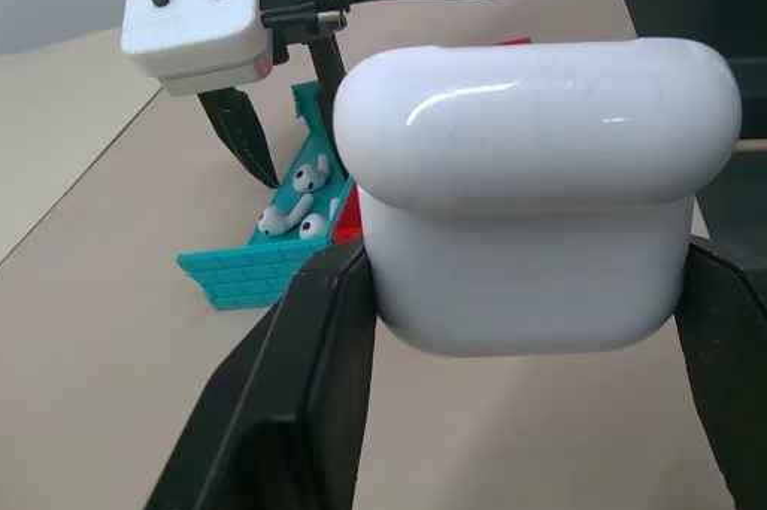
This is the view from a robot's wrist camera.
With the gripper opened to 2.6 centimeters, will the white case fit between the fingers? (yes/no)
no
